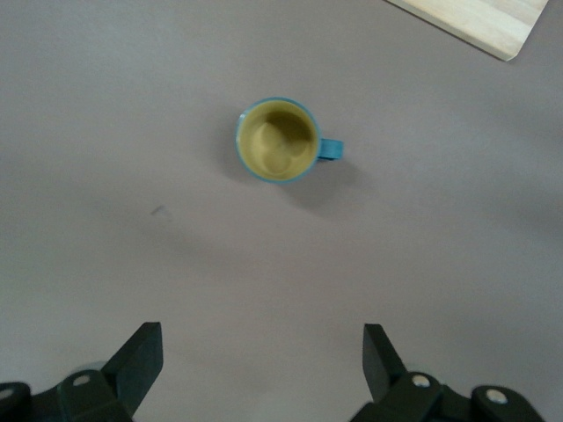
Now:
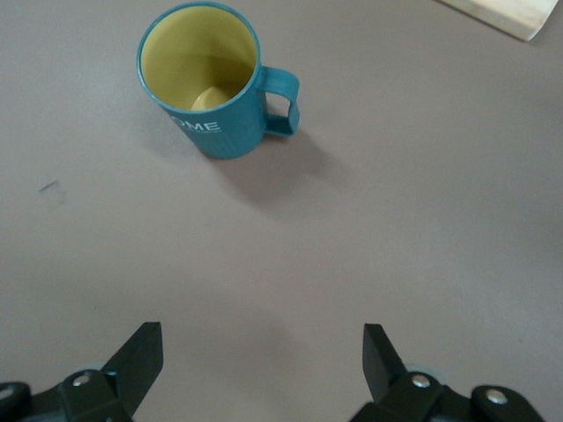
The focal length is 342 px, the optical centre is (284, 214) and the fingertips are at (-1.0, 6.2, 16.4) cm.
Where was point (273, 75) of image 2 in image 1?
[327, 144]
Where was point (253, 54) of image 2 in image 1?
[310, 121]
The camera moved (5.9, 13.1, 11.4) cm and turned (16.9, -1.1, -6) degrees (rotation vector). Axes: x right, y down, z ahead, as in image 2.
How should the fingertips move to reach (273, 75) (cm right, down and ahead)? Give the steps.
Match in image 1: (327, 144)
Lens distortion: small
With the camera's turn undone = (327, 144) rotated by (-16.9, 1.1, 6) degrees = (335, 251)
Disparity in y = 251 − 75 = 176 px
Pixels from centre = 251 − 214 = 37 px
Depth = (focal length × move down − pixels from centre × move ahead) / disparity = (342 × 13.1 − 37 × 11.4) / 176 = (4480.2 − 421.8) / 176 = 4058.4 / 176 = 23.1 cm
Right of the camera = (x − centre x) × depth / focal length = (273 − 284) × 23.1 / 342 = -0.7 cm
Down from the camera = (y − centre y) × depth / focal length = (75 − 214) × 23.1 / 342 = -9.4 cm
From the fingertips = (right, down, depth) − fingertips = (-0.7, -9.4, 23.1) − (-1.0, 6.2, 16.4) = (0.3, -15.6, 6.7) cm
Between the fingers? no
